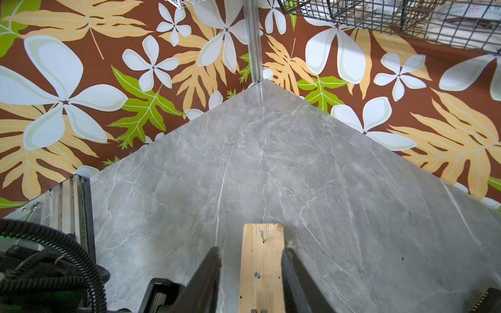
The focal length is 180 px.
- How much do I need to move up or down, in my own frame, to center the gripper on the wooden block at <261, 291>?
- Move 8.7 inches down.
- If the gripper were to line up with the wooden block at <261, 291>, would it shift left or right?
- For the wooden block at <261, 291>, it's right.
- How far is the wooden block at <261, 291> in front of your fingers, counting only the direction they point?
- Estimated 3.9 inches.
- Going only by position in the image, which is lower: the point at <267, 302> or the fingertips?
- In the image, the point at <267, 302> appears lower than the fingertips.
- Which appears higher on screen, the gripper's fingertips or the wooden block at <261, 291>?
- In the image, the gripper's fingertips appear higher than the wooden block at <261, 291>.
